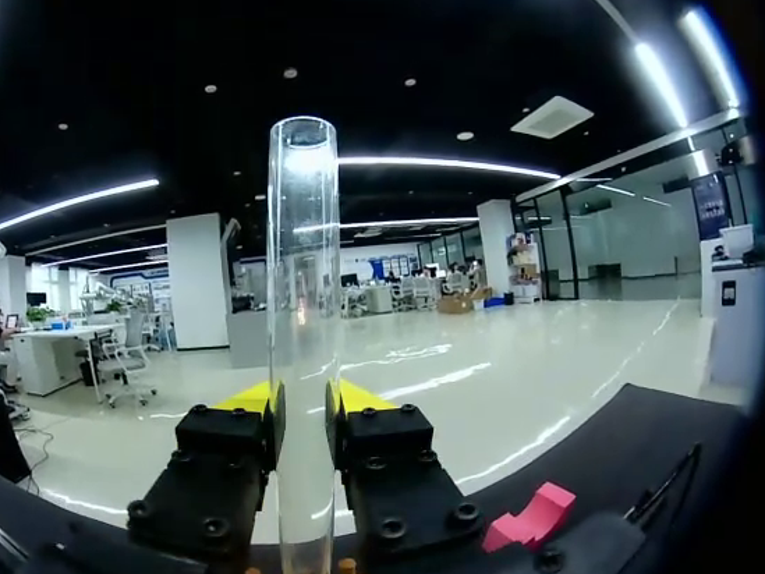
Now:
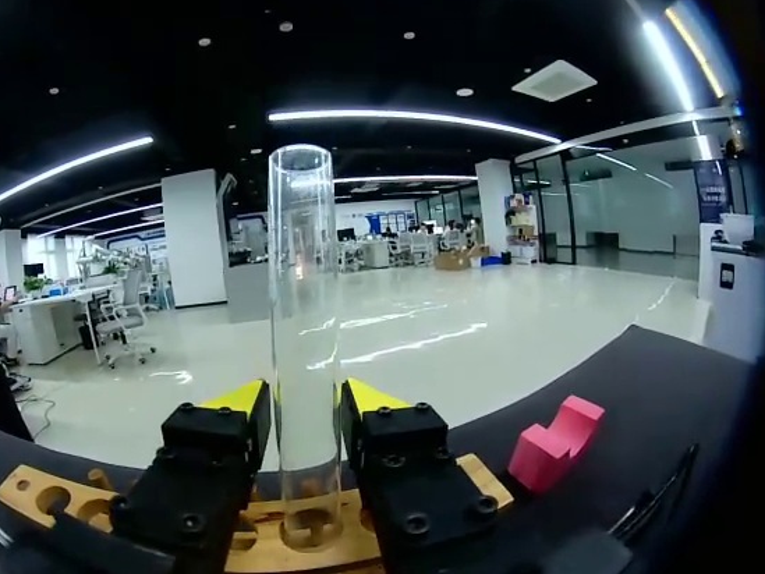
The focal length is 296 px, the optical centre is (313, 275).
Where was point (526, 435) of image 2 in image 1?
[496, 524]
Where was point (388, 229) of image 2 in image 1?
[390, 273]
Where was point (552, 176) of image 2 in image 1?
[552, 211]
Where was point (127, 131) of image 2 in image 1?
[133, 171]
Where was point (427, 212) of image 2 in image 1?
[429, 255]
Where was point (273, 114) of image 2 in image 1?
hidden
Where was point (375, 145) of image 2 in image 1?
[377, 190]
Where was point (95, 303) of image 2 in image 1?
[97, 341]
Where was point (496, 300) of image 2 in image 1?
[499, 342]
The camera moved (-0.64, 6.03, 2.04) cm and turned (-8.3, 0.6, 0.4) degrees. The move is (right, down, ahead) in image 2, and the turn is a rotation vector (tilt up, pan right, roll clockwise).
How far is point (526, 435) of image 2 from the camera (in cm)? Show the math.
Same point in image 1: (496, 524)
Lens distortion: too large to triangulate
Depth by eye ≈ 14.1 cm
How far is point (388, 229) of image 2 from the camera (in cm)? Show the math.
Same point in image 1: (390, 273)
Lens distortion: small
Corrected for the turn = (390, 273) rotated by (8.3, -0.6, -0.4) degrees = (387, 229)
Shift in x = 387 − 388 = -1 px, too small to triangulate
Depth by eye ≈ 556.7 cm
